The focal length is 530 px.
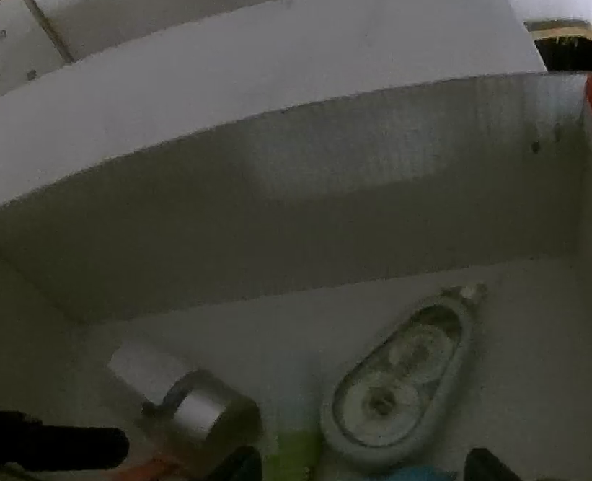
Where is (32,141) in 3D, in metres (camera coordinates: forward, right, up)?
(0.462, -0.248, 0.101)

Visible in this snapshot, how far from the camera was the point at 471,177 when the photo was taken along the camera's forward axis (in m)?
0.20

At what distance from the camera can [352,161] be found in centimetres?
19.5

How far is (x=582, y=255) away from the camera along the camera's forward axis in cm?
19.7

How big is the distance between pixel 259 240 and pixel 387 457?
0.10 m

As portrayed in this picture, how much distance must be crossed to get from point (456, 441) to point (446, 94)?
128 mm

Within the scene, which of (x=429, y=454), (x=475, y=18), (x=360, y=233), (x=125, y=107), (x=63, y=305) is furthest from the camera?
(x=125, y=107)

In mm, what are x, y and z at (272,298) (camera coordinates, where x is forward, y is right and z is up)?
(250, -11, -27)

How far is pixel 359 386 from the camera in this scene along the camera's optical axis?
0.675ft

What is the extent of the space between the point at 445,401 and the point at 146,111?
33.5 centimetres

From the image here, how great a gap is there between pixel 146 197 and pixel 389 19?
0.28 meters

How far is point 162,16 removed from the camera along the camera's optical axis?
109.8cm

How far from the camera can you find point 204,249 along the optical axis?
232 mm

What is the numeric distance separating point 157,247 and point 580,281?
181mm

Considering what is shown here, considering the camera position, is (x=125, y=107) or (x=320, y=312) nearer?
(x=320, y=312)

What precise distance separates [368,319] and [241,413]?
6.8 centimetres

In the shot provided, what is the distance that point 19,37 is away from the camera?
1.01 metres

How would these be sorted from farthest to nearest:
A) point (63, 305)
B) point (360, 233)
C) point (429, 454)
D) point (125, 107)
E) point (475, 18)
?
1. point (125, 107)
2. point (475, 18)
3. point (63, 305)
4. point (360, 233)
5. point (429, 454)

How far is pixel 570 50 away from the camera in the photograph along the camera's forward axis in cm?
96.3

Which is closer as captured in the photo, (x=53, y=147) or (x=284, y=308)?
(x=284, y=308)

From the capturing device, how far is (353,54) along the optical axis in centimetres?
38.6

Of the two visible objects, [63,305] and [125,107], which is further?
[125,107]

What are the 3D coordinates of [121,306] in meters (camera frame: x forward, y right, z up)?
(0.261, -0.088, -0.030)
